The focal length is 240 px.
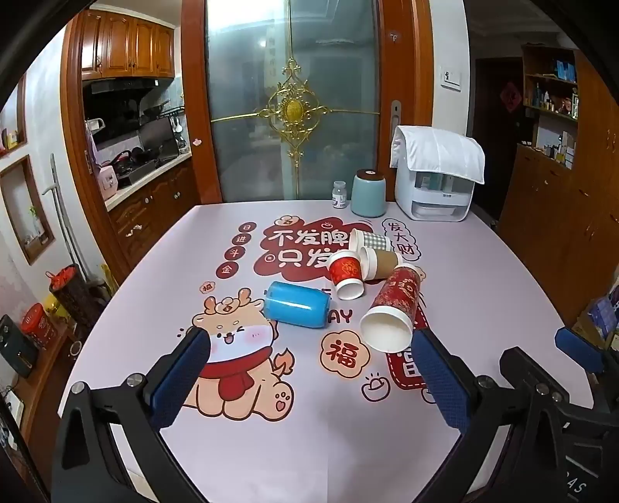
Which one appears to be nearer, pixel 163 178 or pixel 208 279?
pixel 208 279

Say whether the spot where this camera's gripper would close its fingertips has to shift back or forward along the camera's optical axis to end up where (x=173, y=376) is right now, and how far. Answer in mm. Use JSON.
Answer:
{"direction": "back", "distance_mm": 57}

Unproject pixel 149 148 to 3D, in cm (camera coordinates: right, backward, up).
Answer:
(-162.7, -183.9, 117.3)

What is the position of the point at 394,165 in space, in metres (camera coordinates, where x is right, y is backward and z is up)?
(0.308, -0.759, 0.346)

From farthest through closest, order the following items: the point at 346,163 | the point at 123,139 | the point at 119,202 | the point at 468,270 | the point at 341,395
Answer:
the point at 123,139, the point at 119,202, the point at 346,163, the point at 468,270, the point at 341,395

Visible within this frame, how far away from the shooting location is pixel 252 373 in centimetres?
34.2

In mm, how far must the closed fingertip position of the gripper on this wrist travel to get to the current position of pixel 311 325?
275

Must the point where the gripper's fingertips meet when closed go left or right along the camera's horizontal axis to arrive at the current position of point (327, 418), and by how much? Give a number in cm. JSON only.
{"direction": "right", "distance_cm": 2.7}

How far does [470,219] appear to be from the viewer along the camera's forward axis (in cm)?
75.9

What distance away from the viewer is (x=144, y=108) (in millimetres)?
1620

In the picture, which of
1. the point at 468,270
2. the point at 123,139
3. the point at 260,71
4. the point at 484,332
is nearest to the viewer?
the point at 484,332

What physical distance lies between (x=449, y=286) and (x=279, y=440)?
1.535 feet

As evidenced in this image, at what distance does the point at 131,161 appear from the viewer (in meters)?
1.390

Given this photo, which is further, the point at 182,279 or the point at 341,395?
the point at 182,279

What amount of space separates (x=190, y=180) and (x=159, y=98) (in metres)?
1.024

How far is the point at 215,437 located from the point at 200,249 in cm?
50.1

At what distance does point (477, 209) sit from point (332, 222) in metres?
3.064

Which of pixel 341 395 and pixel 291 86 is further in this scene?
pixel 291 86

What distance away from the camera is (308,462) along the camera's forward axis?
0.751ft

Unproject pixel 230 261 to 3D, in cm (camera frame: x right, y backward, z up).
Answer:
(-19.5, -57.9, 0.3)

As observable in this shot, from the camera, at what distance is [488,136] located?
218.8 centimetres

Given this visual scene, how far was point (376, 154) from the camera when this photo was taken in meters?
0.799

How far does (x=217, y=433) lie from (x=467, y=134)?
113.7 cm

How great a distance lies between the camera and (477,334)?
36.9 cm

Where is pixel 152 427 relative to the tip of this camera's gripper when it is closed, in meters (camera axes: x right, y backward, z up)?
(-0.045, 0.085, -0.013)

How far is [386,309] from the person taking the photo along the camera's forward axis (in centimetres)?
33.2

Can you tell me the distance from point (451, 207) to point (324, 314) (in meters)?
0.620
